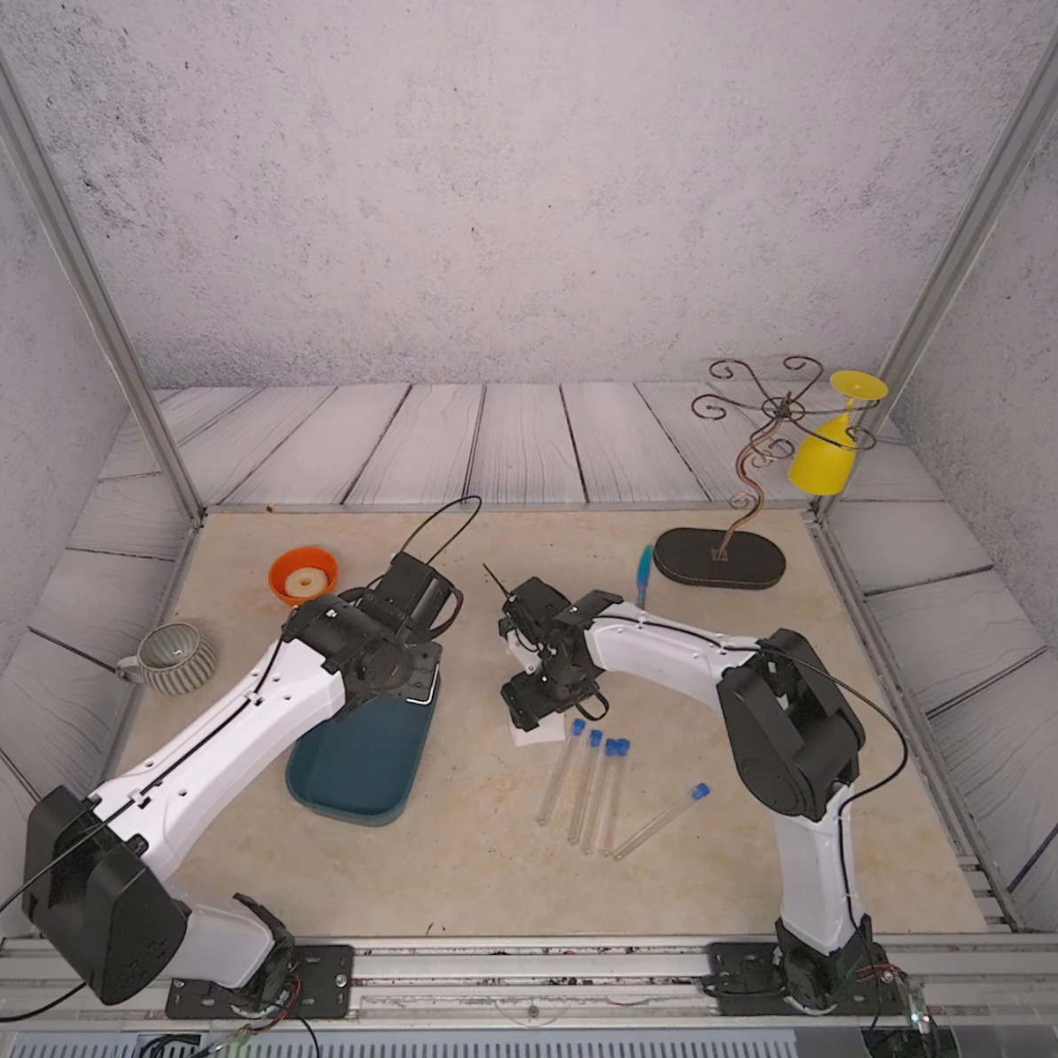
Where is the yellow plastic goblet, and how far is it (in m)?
(822, 463), 0.988 m
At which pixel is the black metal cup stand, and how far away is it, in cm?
(780, 416), 91.9 cm
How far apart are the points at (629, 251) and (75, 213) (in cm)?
74.0
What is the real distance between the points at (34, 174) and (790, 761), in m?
1.05
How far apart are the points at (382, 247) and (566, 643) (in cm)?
60.2
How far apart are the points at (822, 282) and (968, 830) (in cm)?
78.2
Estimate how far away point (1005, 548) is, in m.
0.85
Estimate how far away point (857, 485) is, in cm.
118.7
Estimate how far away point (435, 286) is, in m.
0.96
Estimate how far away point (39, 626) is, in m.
0.83
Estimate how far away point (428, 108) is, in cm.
79.4
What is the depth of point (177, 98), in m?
0.78
